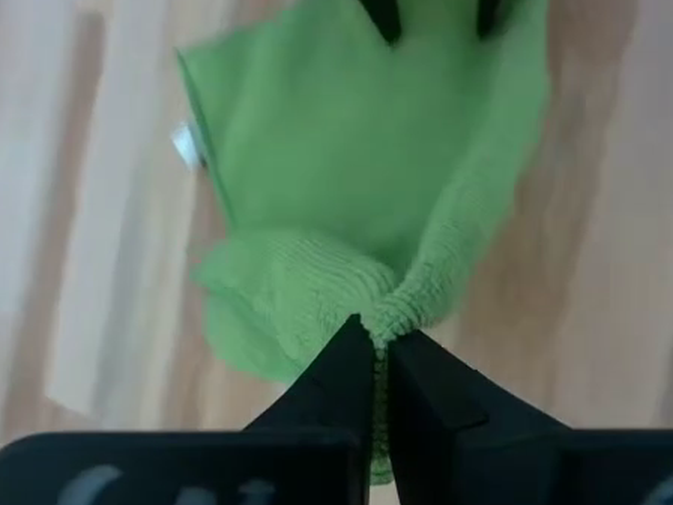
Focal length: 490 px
how much further is the lime green towel at (352,170) than the table at (654,200) from the cam
41 mm
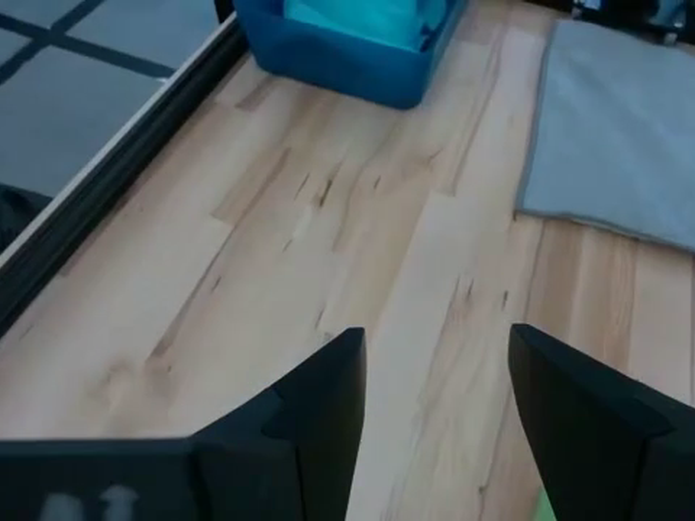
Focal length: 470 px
how much further is pixel (145,154) than pixel (34,316) from the cam
65 mm
